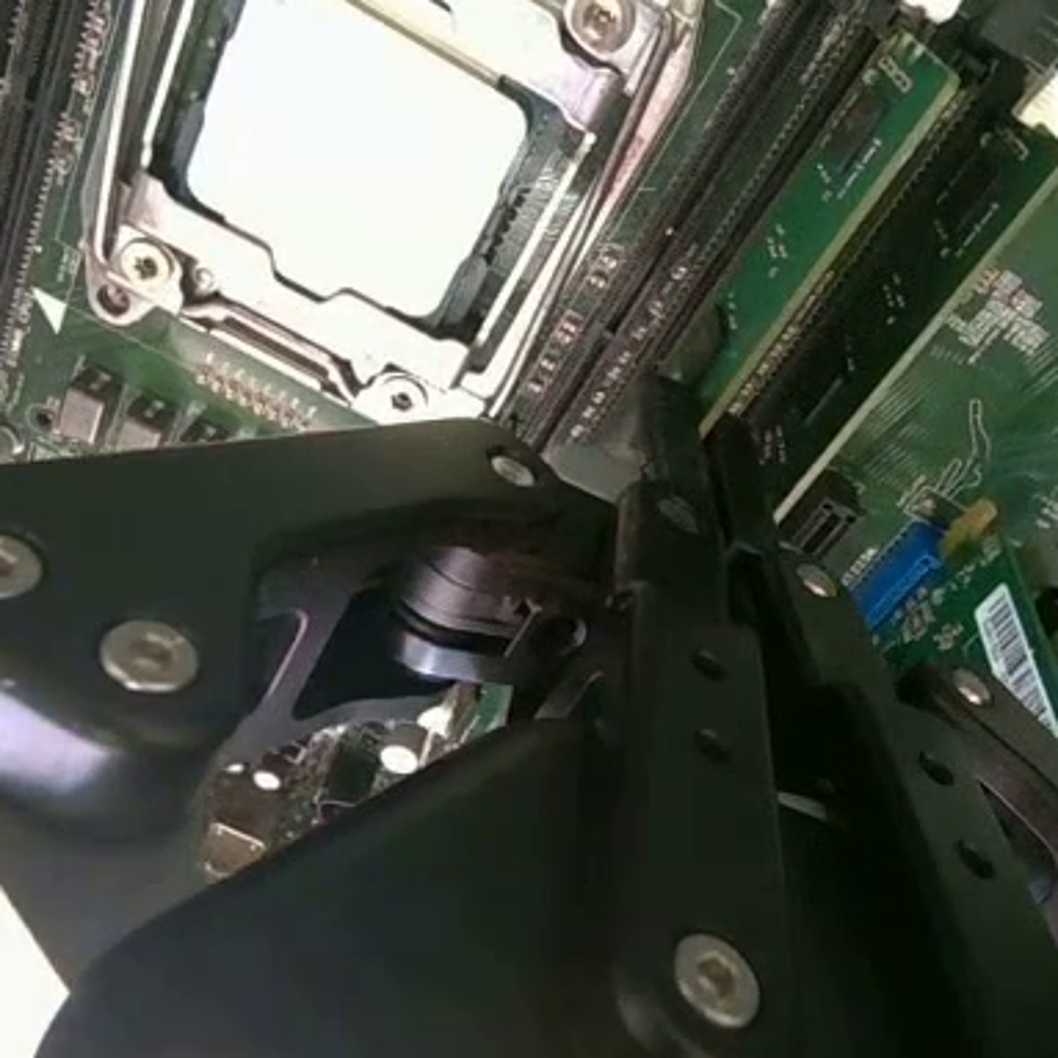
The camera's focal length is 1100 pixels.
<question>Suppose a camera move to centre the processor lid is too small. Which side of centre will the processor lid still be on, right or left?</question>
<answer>left</answer>
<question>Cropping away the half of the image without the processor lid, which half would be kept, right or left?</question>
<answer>left</answer>
